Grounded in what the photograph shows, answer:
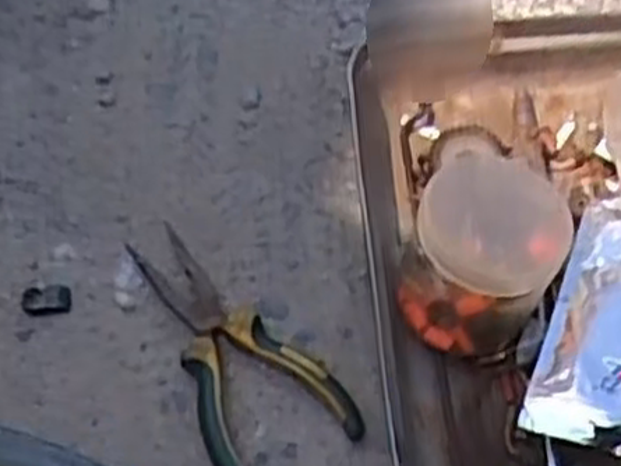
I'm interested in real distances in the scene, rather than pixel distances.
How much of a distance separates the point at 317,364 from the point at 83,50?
0.31 m

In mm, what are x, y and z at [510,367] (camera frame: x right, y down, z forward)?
(116, 78, 605)

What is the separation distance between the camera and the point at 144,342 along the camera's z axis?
64.7 centimetres

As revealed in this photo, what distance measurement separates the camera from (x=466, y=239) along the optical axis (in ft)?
1.90

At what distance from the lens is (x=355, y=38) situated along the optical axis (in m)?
0.79

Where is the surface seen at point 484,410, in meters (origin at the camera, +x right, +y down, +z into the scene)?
(0.103, 0.105, 0.610)

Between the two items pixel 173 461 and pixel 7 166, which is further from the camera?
pixel 7 166

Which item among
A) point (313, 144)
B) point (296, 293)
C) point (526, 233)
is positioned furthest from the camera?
point (313, 144)

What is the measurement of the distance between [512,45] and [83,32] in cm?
30.7

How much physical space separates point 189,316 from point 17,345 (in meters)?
0.10

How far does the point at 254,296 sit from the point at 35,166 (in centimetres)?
18.3

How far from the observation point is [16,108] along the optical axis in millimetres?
758

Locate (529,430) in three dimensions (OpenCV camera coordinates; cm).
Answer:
(12.1, 10.9, 56.7)

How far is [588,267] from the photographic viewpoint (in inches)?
24.64

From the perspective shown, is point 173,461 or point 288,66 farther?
point 288,66

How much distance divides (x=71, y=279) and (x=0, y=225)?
0.219ft

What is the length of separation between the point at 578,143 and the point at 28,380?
0.38 metres

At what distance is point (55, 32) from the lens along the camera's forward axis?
79.3cm

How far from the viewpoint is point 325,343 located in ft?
2.12

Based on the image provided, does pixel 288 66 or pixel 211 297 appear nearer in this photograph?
pixel 211 297

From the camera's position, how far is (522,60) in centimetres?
69.8

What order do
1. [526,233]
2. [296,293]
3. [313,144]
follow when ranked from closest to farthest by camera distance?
[526,233] < [296,293] < [313,144]

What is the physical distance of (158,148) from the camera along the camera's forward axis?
2.440 ft
